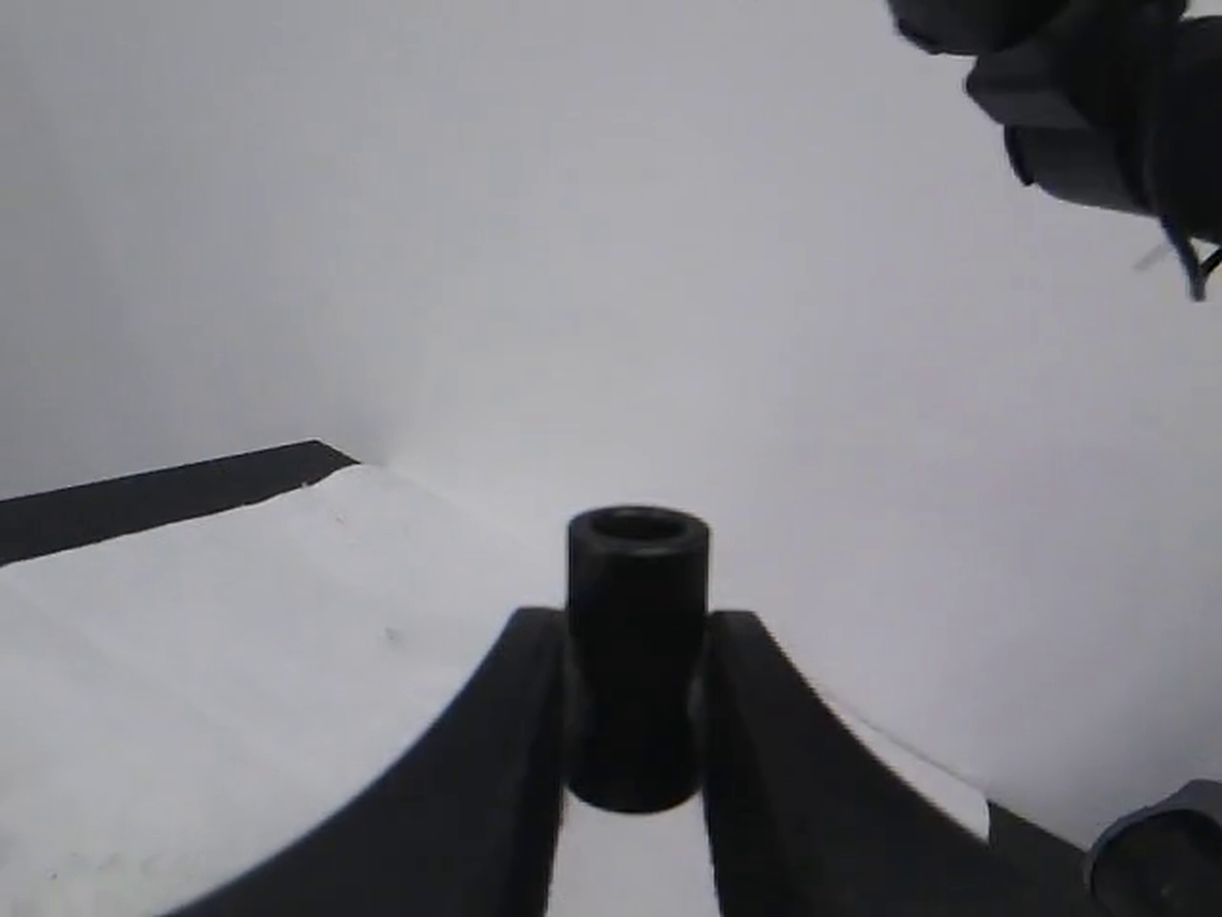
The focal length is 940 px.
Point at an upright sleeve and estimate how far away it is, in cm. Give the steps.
Pixel: (636, 661)
Opposite edges: (631, 813), (639, 507)
Size in the image = √((639 - 631)² + (813 - 507)²) = 306 px
Actual size ≈ 3.6 cm
Distance from the camera = focal length × actual size / size in the image = 940 × 3.6 / 306 = 11.1 cm
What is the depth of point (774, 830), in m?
0.073
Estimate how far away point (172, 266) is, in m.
0.952
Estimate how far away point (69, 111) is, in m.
0.981
